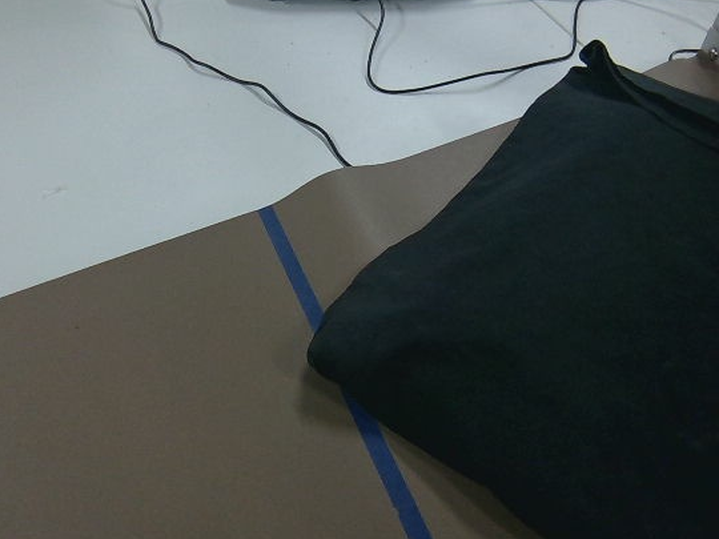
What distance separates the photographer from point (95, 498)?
309mm

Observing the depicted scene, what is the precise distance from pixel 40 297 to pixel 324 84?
1.240 feet

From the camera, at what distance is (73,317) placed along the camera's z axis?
0.37m

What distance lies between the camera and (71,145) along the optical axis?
0.61 m

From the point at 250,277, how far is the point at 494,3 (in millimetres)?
522

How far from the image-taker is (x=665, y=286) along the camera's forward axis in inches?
14.14

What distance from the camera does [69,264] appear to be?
1.718 feet

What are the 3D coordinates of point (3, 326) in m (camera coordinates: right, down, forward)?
(-0.209, 0.034, 0.370)

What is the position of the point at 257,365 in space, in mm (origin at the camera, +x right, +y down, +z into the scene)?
(-57, 54, 348)

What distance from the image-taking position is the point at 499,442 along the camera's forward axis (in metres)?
0.30

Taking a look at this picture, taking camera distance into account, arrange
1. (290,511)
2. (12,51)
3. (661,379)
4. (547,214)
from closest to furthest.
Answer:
(290,511), (661,379), (547,214), (12,51)

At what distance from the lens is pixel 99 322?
368 mm

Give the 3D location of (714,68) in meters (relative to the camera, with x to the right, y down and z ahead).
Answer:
(0.279, -0.158, 0.476)

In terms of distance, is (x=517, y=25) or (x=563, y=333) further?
(x=517, y=25)

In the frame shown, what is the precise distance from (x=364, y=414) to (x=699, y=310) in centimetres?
20.1

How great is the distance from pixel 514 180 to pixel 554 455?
0.18m

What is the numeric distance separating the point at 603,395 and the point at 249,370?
0.628 feet

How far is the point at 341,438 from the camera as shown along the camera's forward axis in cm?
32.3

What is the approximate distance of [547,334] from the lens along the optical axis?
1.107 ft

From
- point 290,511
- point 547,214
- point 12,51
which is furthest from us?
point 12,51

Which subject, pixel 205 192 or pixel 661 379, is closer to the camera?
pixel 661 379

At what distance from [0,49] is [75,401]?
54.8 centimetres

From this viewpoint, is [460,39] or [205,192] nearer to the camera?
[205,192]
